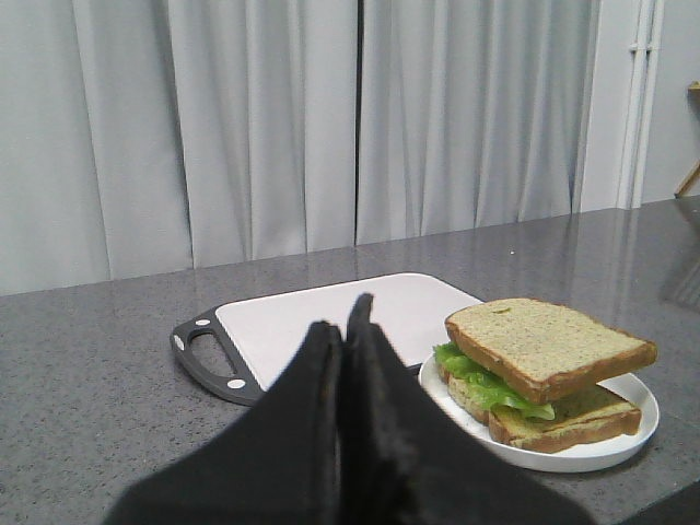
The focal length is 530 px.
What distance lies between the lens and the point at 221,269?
0.814 m

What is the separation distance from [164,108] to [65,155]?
0.142 metres

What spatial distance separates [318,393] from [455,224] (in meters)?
0.976

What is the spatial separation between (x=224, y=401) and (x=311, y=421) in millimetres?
412

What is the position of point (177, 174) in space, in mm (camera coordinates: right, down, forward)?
(-250, -92, 775)

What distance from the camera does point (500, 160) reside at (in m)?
1.050

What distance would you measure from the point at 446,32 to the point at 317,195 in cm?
35.2

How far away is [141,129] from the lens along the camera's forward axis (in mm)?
740

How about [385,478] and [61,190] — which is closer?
[385,478]

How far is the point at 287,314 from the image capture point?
62.6cm

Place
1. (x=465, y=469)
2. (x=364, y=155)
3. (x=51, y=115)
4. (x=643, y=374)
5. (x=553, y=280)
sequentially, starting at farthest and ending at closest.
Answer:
(x=364, y=155)
(x=553, y=280)
(x=51, y=115)
(x=643, y=374)
(x=465, y=469)

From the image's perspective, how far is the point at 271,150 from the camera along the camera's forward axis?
2.747ft

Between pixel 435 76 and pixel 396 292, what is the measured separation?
42.7 centimetres

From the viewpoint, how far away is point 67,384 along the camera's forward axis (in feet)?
1.616

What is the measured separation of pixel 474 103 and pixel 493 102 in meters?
0.041

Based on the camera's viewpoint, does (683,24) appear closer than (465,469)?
No

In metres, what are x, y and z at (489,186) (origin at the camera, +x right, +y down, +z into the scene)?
(0.271, -0.101, 1.051)

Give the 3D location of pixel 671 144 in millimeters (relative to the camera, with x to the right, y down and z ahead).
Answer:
(753, -219, 1272)

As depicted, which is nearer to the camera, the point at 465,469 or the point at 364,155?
the point at 465,469

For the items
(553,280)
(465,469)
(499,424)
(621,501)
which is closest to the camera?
(465,469)

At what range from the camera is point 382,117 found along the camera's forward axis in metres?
0.906

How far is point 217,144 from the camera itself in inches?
30.99

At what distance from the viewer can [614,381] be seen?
18.23 inches
